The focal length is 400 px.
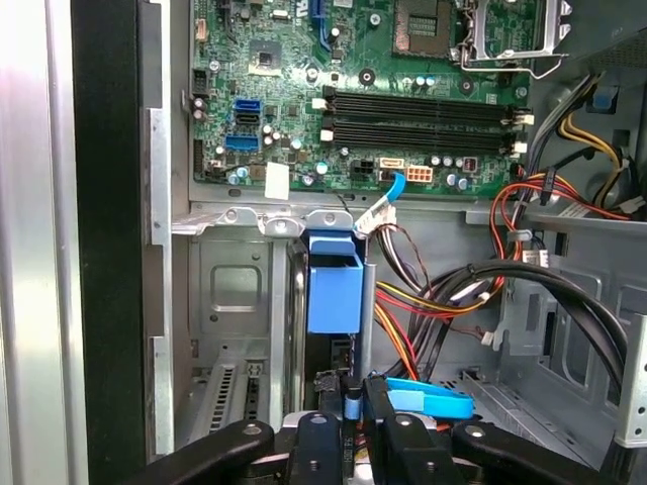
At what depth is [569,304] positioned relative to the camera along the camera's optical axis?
0.231 metres

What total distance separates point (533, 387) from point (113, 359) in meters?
0.285

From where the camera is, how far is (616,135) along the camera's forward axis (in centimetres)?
32.6

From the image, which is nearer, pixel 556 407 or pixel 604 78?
pixel 556 407

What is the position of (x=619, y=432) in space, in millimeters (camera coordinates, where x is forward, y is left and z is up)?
(180, -135, -84)

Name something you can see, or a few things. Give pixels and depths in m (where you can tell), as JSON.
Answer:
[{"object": "green motherboard", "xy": [354, 91], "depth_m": 0.286}, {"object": "flat blue cable", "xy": [430, 399]}]

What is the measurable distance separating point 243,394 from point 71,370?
149mm

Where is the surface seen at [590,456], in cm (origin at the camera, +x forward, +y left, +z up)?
(23.7, -16.0, -12.5)

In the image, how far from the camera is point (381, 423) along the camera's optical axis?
11.4cm

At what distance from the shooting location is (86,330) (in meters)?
0.130

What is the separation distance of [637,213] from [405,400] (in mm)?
288

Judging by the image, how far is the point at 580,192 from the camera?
32.9 cm

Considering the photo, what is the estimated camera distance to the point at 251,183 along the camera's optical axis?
0.285m

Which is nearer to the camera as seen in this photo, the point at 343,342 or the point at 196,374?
the point at 343,342

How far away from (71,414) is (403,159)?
1.057 ft

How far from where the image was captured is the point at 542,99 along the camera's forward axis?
1.035 ft

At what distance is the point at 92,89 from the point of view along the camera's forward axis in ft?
0.398

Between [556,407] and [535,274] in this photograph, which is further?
[556,407]
